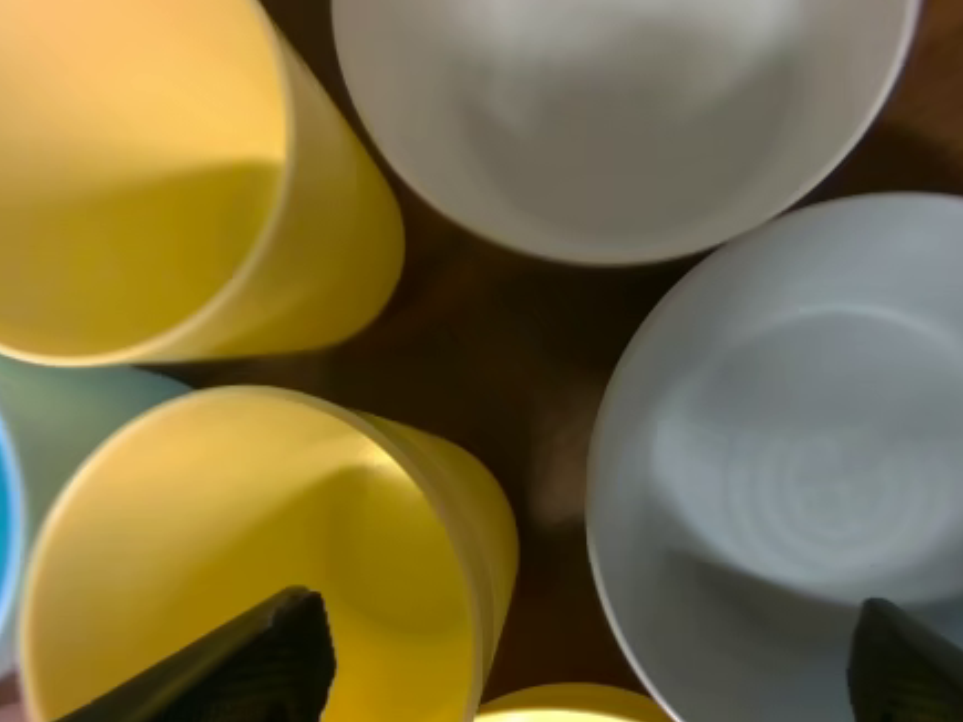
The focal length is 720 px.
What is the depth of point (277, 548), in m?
0.171
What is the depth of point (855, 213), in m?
0.136
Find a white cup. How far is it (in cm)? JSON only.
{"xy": [609, 125], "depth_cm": 18.7}
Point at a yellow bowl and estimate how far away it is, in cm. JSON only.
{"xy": [260, 492], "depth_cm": 15.9}
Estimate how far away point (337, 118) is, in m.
0.137
